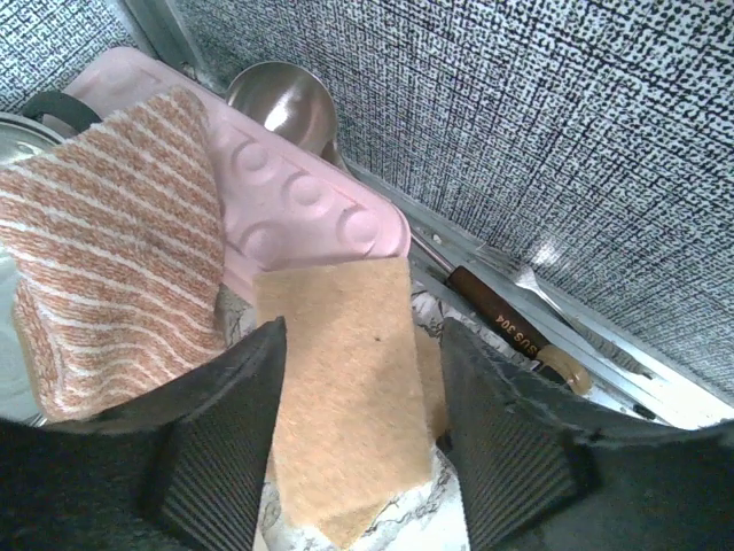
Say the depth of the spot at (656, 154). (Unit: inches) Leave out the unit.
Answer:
8.9
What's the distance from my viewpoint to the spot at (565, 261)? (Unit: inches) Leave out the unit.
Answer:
14.0
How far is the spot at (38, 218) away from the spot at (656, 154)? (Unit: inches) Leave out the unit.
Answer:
12.3
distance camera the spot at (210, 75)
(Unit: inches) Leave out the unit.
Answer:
18.9
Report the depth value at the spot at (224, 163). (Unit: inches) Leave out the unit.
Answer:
12.6
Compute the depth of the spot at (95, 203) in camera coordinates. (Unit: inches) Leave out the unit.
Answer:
9.3
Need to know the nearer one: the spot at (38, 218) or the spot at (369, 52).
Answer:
spot at (38, 218)
